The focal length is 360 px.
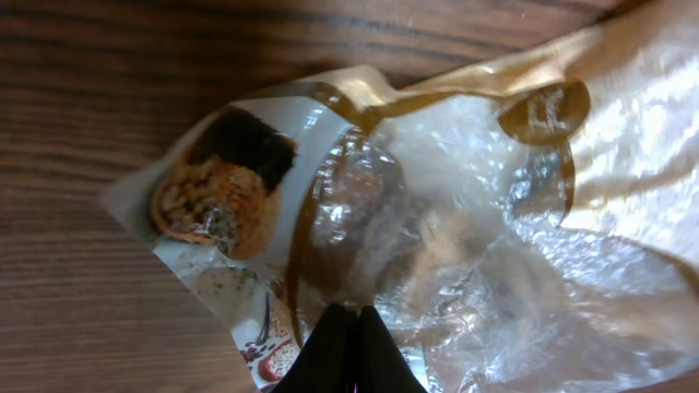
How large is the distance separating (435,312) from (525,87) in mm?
84

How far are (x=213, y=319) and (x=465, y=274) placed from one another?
9.9 cm

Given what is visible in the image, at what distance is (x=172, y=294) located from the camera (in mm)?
129

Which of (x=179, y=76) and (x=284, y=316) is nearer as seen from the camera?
(x=179, y=76)

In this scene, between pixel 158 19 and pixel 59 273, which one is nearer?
pixel 158 19

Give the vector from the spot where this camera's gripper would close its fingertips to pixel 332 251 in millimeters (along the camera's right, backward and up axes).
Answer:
(-5, -23, 16)

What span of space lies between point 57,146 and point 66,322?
0.07 meters

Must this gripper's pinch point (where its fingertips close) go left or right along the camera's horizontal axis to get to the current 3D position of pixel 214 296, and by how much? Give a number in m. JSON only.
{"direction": "left", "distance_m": 0.046}

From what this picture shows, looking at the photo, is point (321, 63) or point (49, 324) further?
point (49, 324)

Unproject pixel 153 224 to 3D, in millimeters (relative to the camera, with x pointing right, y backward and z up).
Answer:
(-62, -110, -8)

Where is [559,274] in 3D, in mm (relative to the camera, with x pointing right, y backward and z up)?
(86, -144, -32)

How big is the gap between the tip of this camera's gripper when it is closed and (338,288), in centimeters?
2.7

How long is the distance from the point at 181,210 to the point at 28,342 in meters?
0.09

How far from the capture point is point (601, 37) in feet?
0.35

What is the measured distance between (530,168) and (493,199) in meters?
0.02

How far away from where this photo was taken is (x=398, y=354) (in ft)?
0.22

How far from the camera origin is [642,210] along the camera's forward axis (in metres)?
0.14

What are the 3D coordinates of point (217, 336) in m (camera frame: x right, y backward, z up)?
(-0.054, -0.143, -0.056)

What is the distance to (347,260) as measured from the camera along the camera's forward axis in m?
0.12

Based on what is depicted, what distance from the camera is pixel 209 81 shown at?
9.5cm

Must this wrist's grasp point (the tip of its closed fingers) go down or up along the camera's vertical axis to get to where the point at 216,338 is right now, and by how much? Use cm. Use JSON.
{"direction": "down", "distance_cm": 2.4}

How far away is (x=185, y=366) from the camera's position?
149 millimetres

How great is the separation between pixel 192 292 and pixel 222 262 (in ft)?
0.06

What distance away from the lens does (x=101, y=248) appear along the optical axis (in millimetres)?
115

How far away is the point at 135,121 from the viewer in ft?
0.32
